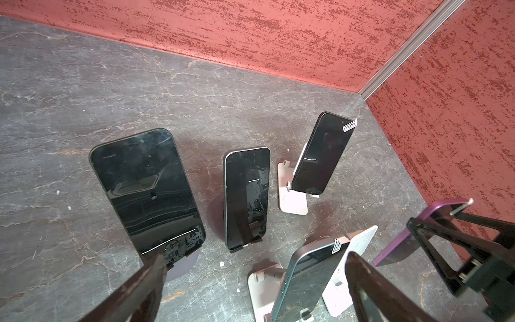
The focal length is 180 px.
What is the maximum extent of the slimmer phone seen at (246, 195)?
A) 0.146 m
B) 0.213 m
C) 0.101 m
A) 0.146 m

The labelled phone seen at (320, 153) from the round dark stand seen at (187, 267), distance?
A) 0.448 m
B) 0.278 m
C) 0.172 m
B) 0.278 m

Is the pinkish stand seen at (292, 200) nearer the camera than the round dark stand seen at (187, 267), or is it the reverse?
A) the pinkish stand
B) the round dark stand
B) the round dark stand

What's the z-distance of the large phone seen at (145, 192) from the camera?
A) 0.663 m
B) 0.185 m
C) 0.097 m
D) 0.350 m
B) 0.185 m

Between the grey table seen at (84, 97) and the slimmer phone seen at (246, 195), which is nearer the lens?
A) the slimmer phone
B) the grey table
A) the slimmer phone

